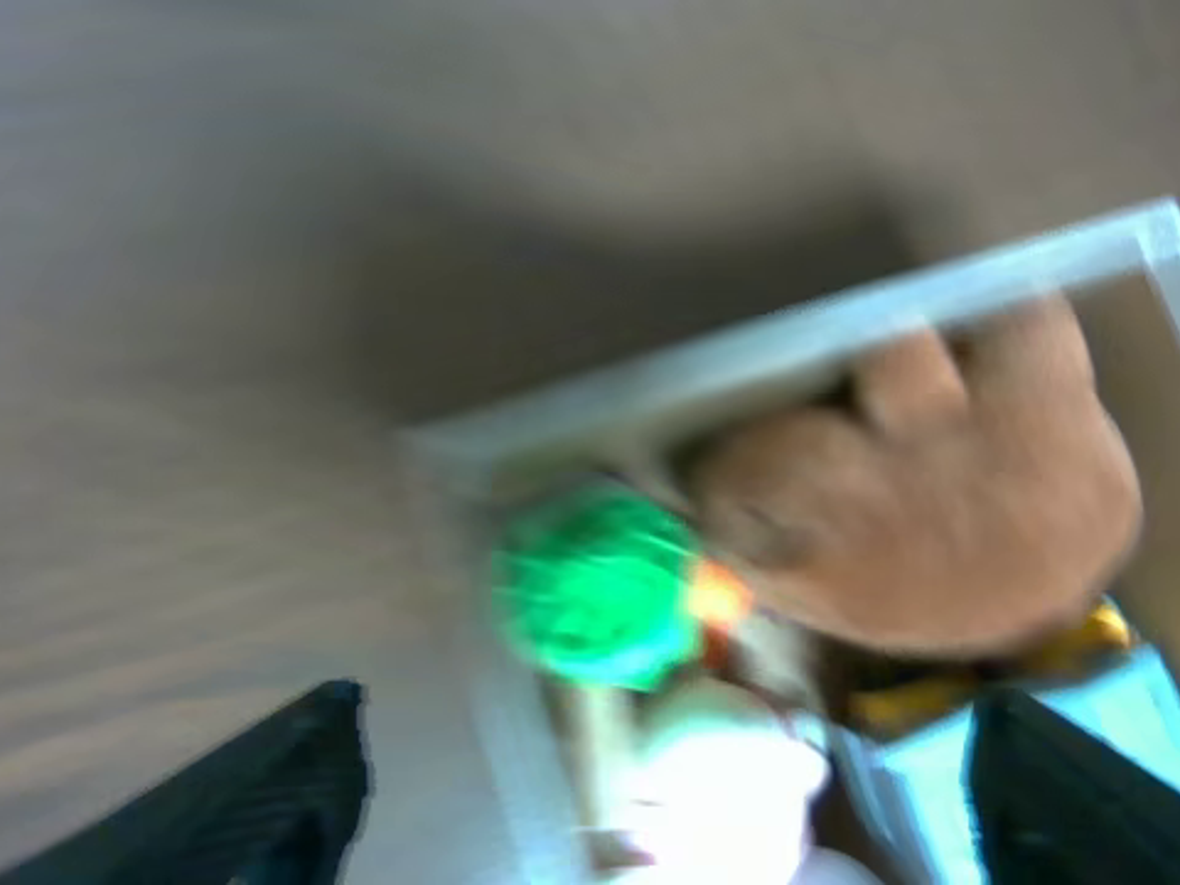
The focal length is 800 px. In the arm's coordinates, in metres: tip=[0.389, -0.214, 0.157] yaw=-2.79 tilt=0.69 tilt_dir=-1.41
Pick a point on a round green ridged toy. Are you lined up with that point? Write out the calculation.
Round green ridged toy: pixel (596, 556)
Where the gripper would land if lowered vertically: (585, 675)
Gap right in the image ≈ 0.002 m
Gap up in the image ≈ 0.028 m
Image right, in the arm's axes = (cos(yaw), sin(yaw)) = (cos(-2.79), sin(-2.79)) = (-0.939, -0.344)
Image up, in the arm's axes = (-sin(yaw), cos(yaw)) = (0.344, -0.939)
Move = gap right × image right + gap up × image up = 0.002 × (-0.939, -0.344) + 0.028 × (0.344, -0.939) = (0.008, -0.027) m
Goal = tip + move = (0.389, -0.214) + (0.008, -0.027) = (0.397, -0.241) m
Length of the move = √(0.008² + (-0.027)²) = 0.028 m
Lined up (within 0.02 m)? 0.028 ≥ 0.02, so no
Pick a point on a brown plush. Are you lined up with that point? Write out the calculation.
Brown plush: pixel (920, 515)
Where the gripper would land if lowered vertically: (585, 675)
Gap right in the image ≈ 0.082 m
Gap up in the image ≈ 0.039 m
Image right, in the arm's axes = (cos(yaw), sin(yaw)) = (cos(-2.79), sin(-2.79)) = (-0.939, -0.344)
Image up, in the arm's axes = (-sin(yaw), cos(yaw)) = (0.344, -0.939)
Move = gap right × image right + gap up × image up = 0.082 × (-0.939, -0.344) + 0.039 × (0.344, -0.939) = (-0.064, -0.065) m
Goal = tip + move = (0.389, -0.214) + (-0.064, -0.065) = (0.325, -0.279) m
Length of the move = √((-0.064)² + (-0.065)²) = 0.091 m
Lined up (within 0.02 m)? 0.091 ≥ 0.02, so no
